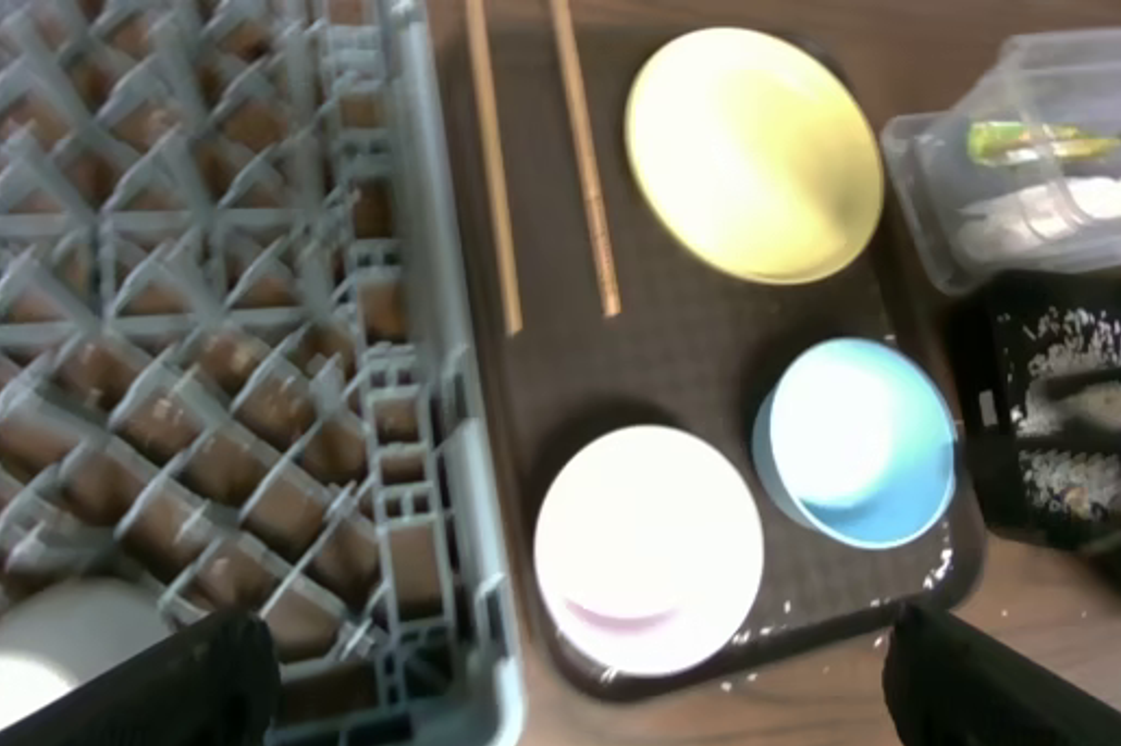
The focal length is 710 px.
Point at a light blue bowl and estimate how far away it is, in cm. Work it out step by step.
Position in the image: (882, 518)
Edges: (769, 397), (952, 489)
Size in the image = sqrt((952 - 769)^2 + (489 - 397)^2) = 205 px
Real size: about 11.9 cm
Depth = focal length * real size / size in the image = 710 * 11.9 / 205 = 41.2 cm
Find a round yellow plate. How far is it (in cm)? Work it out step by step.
Position in the image: (747, 131)
Edges: (654, 55), (854, 255)
Size in the image = sqrt((854 - 654)^2 + (255 - 55)^2) = 283 px
Real size: about 18.6 cm
Depth = focal length * real size / size in the image = 710 * 18.6 / 283 = 46.7 cm
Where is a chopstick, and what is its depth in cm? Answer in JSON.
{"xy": [588, 144], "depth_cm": 43.9}
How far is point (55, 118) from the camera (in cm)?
35.4
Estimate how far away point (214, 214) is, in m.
0.361
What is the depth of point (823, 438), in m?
0.445
